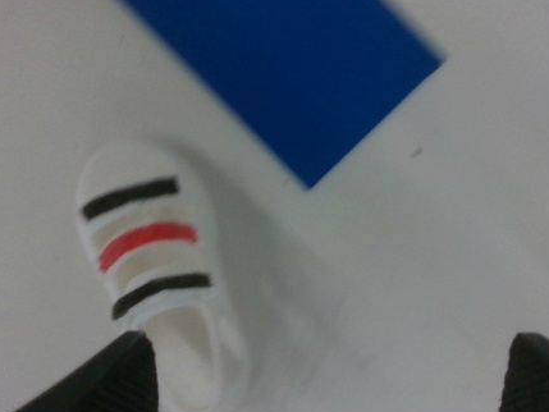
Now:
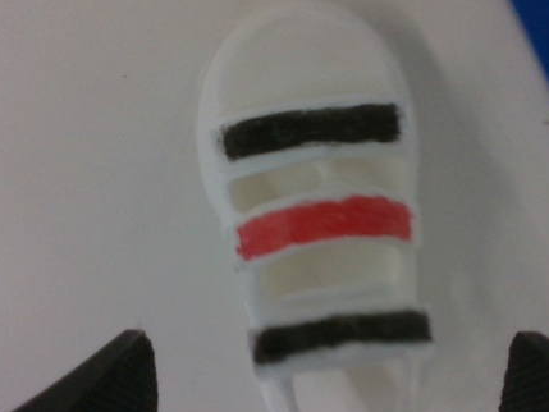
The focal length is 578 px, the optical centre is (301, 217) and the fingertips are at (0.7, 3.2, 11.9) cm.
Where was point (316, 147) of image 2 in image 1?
[135, 202]
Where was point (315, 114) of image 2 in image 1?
[130, 187]
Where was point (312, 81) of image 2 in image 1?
[136, 173]
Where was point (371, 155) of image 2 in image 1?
[170, 201]
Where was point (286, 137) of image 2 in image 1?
[116, 201]
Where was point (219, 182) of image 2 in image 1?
[88, 238]
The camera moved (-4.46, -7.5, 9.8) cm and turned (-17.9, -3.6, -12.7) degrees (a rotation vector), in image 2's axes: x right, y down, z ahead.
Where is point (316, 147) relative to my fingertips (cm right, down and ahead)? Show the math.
Same point in image 1: (135, 202)
Lens distortion: small
With the camera's turn undone = (135, 202) rotated by (17.9, 3.6, 12.7) degrees = (192, -18)
Shift in y = -18 - 147 = -165 px
Pixels from centre = -18 - 217 = -235 px
Depth = (focal length * move down - pixels from centre * move ahead) / shift = (578 * (-7.5) - (-235) * 9.8) / (-165) = (-4335 - (-2303)) / (-165) = -2032 / (-165) = 12.3 cm
Right of the camera = (x - centre x) * depth / focal length = (316 - 301) * 12.3 / 578 = 0.3 cm
Down from the camera = (y - centre y) * depth / focal length = (147 - 217) * 12.3 / 578 = -1.5 cm
From the fingertips = (right, down, depth) - fingertips = (0.3, -1.5, 12.3) - (0.7, 3.2, 11.9) = (-0.4, -4.7, 0.4) cm
Is that point where the fingertips would close? no
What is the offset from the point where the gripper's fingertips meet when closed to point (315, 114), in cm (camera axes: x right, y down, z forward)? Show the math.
Same point in image 1: (130, 187)
Lens distortion: small
With the camera's turn undone = (130, 187) rotated by (17.9, 3.6, 12.7) degrees = (189, -36)
Shift in y = -36 - 114 = -150 px
Pixels from centre = -36 - 217 = -253 px
Depth = (focal length * move down - pixels from centre * move ahead) / shift = (578 * (-7.5) - (-253) * 9.8) / (-150) = (-4335 - (-2479.4)) / (-150) = -1855.6 / (-150) = 12.4 cm
Right of the camera = (x - centre x) * depth / focal length = (315 - 301) * 12.4 / 578 = 0.3 cm
Down from the camera = (y - centre y) * depth / focal length = (114 - 217) * 12.4 / 578 = -2.2 cm
From the fingertips = (right, down, depth) - fingertips = (0.3, -2.2, 12.4) - (0.7, 3.2, 11.9) = (-0.4, -5.4, 0.5) cm
Is that point where the fingertips would close? no
